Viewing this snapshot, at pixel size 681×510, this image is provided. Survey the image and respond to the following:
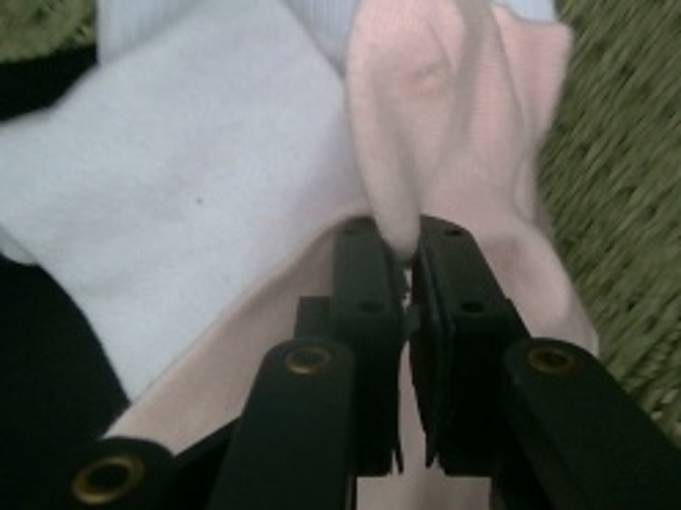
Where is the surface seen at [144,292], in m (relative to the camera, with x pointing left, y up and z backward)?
(0.045, -0.008, -0.136)

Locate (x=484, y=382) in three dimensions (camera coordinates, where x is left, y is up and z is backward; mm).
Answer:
(-19, -17, -79)

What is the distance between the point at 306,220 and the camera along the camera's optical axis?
13.2cm

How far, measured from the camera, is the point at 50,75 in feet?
0.499

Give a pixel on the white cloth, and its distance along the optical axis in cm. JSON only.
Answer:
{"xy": [171, 187], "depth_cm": 13.5}

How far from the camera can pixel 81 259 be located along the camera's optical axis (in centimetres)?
13.6

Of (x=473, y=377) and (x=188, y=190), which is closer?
(x=473, y=377)

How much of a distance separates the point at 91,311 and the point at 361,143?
7.4 centimetres

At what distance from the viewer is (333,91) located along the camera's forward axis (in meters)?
0.130

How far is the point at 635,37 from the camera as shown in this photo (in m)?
0.173

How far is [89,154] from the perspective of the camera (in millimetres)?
133

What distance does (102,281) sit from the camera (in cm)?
13.6

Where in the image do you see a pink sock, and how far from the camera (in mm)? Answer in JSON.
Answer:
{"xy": [446, 105], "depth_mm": 121}

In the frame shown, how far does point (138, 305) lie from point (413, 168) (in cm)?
6.9

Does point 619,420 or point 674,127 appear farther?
point 674,127

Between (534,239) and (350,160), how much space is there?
1.72 inches

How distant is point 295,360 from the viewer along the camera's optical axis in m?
0.074

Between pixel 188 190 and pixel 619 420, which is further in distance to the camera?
pixel 188 190
